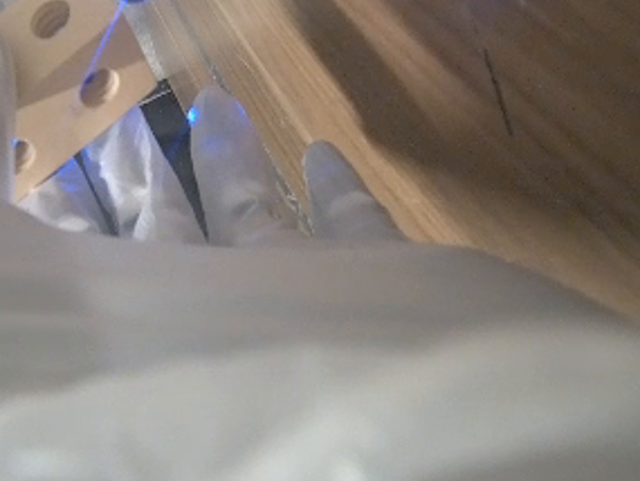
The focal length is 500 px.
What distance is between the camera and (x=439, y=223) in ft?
0.66

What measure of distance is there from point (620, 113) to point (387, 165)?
0.10m

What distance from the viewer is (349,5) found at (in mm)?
189

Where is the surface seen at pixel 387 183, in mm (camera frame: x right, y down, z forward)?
(25, -22, 225)

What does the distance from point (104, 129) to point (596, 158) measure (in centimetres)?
11.6

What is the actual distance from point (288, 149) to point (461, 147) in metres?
0.17

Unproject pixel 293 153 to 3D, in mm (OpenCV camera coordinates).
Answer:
(-19, -51, 326)

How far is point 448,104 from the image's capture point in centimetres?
16.6

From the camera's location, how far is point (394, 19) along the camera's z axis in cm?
17.0

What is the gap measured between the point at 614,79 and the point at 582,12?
13 mm

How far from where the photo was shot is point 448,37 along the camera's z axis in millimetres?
152

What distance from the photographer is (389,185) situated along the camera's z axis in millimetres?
221

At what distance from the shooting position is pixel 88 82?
0.12 m

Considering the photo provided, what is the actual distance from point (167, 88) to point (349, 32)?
0.65 metres

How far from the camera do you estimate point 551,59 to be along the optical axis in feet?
0.42

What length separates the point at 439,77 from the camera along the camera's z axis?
16.3cm

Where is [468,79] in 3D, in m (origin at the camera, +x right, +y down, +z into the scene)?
(0.037, -0.041, 0.154)

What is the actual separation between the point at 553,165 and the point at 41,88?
4.95 inches
